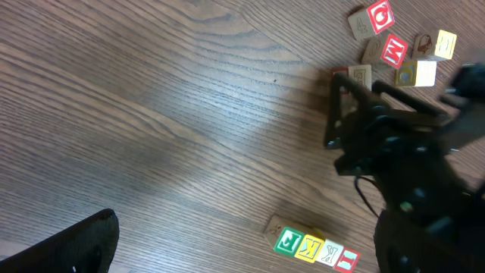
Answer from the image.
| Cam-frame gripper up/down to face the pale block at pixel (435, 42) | up |
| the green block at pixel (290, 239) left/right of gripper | right |
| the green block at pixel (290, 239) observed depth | 27.1 centimeters |
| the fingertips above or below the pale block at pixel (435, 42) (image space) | below |
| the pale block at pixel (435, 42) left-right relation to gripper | right |
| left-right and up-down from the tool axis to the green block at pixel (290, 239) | right 5.2 centimeters / down 14.8 centimeters |
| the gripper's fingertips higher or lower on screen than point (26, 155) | lower |
